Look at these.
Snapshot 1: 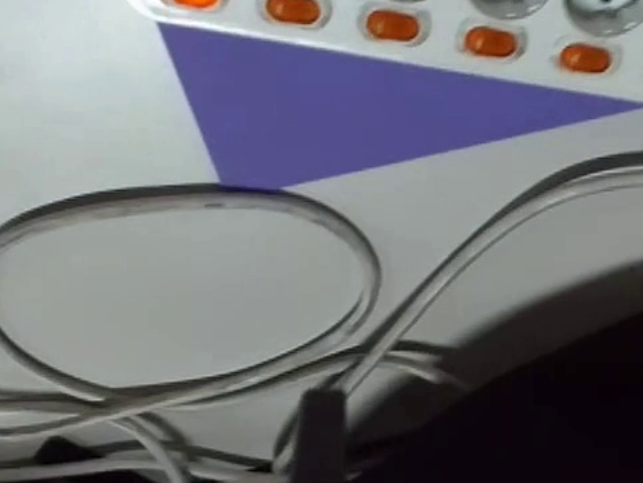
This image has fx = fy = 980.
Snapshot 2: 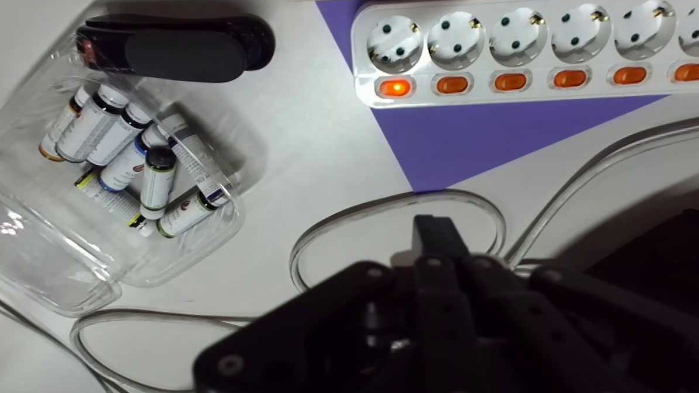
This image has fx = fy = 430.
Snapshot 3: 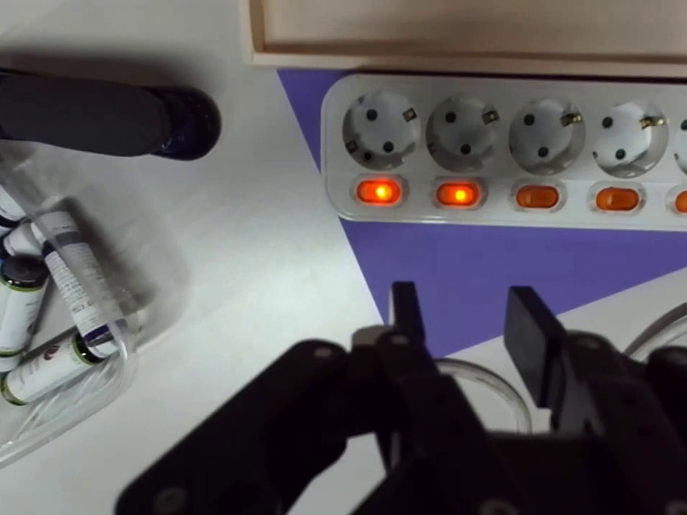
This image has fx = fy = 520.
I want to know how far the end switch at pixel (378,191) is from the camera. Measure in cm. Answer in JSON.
{"answer_cm": 27.4}
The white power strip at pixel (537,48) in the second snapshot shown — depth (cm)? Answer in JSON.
{"answer_cm": 29.8}
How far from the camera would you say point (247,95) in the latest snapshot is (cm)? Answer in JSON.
{"answer_cm": 30.2}
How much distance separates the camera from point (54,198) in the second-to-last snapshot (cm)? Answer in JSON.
{"answer_cm": 41.5}
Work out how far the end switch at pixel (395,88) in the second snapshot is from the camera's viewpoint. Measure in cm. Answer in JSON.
{"answer_cm": 31.4}
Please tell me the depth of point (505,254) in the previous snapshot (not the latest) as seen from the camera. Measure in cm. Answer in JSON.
{"answer_cm": 43.7}
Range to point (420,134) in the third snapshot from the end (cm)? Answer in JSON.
{"answer_cm": 48.8}
